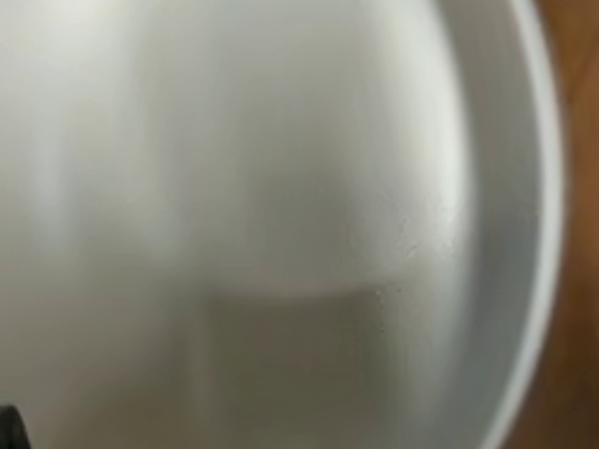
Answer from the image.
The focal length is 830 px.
how about point (369,69), is it farther than 52 centimeters from the camera no
how about point (209,262), is it farther than 52 centimeters from the camera no
how about point (333,399), is it farther than 50 centimeters from the camera no
how about point (440,427), is it farther than 9.3 centimeters from the camera yes
